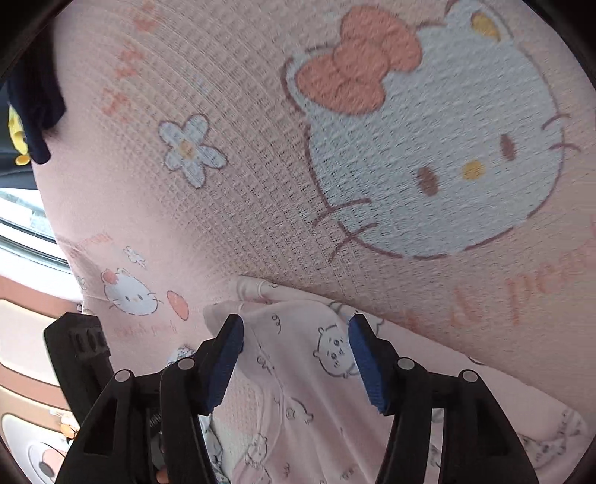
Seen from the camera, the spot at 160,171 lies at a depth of 124 mm.
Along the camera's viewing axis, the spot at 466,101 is 55 mm out.
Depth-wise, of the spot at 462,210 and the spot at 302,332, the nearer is the spot at 462,210.
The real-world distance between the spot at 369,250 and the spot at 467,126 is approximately 70 mm.
